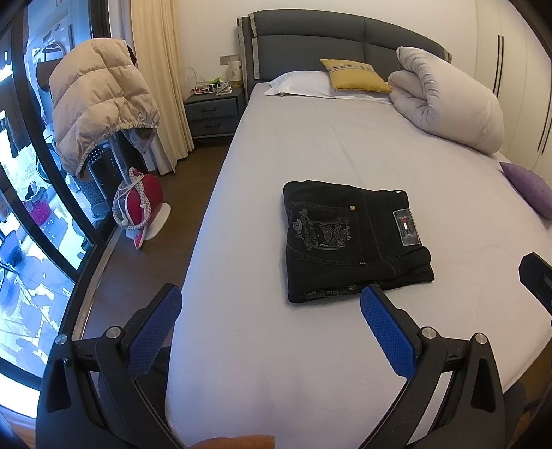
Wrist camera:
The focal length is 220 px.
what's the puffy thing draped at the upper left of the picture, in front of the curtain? it's a beige puffer jacket.
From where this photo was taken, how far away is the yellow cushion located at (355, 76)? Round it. 99 centimeters
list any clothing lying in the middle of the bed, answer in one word jeans
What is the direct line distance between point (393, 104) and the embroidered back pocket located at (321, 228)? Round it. 120 centimeters
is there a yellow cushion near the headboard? yes, there's a yellow cushion by the headboard.
